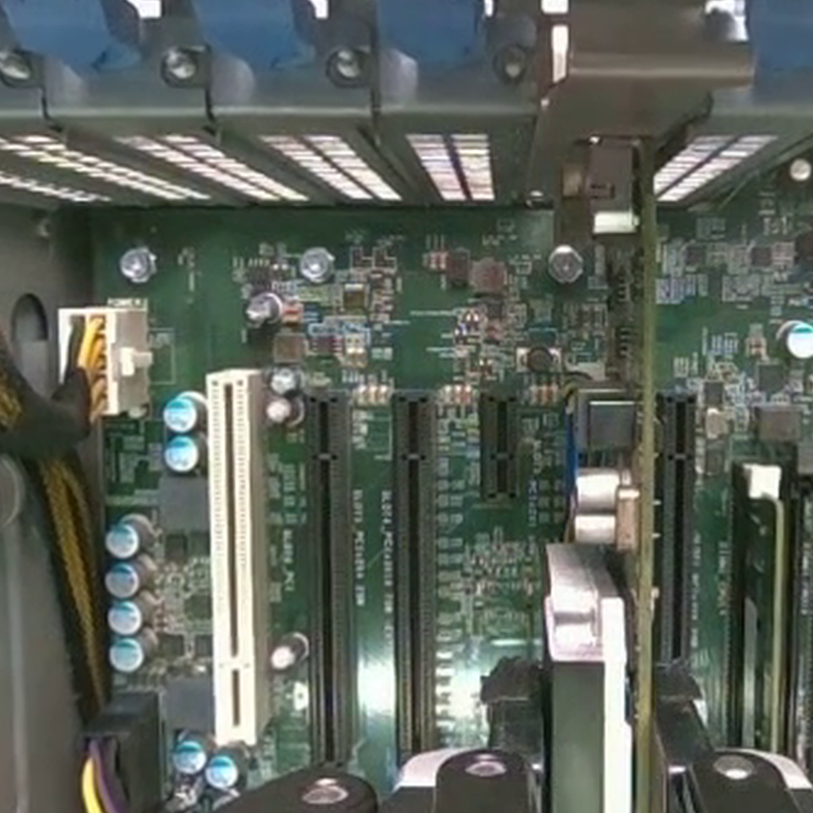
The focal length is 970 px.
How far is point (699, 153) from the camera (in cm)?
15.1
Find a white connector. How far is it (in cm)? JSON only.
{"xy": [236, 393], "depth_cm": 21.6}
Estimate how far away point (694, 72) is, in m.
0.110
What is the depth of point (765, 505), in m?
0.211
